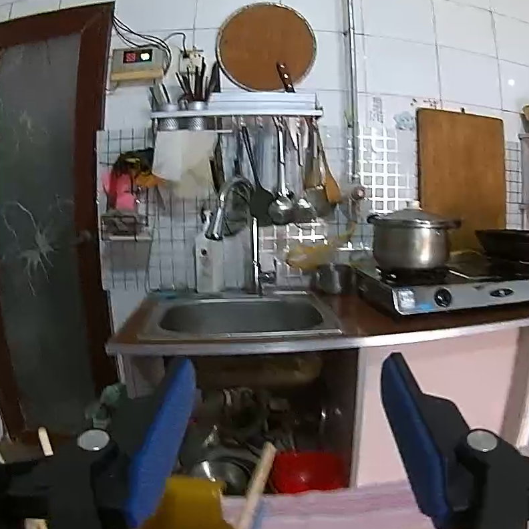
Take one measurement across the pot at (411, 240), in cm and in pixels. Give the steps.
True span: about 18.4 cm
Edges: (414, 208), (417, 270)
Span in the image = sqrt((417 - 414)^2 + (270 - 208)^2) = 62 px
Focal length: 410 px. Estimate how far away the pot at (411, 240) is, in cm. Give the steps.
Distance = focal length * true span / span in the image = 410 * 18.4 / 62 = 121.7 cm
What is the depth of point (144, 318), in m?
1.124
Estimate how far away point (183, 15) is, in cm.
135.1
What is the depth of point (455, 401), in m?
1.114
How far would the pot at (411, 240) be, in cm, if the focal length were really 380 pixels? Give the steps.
Distance = focal length * true span / span in the image = 380 * 18.4 / 62 = 112.8 cm
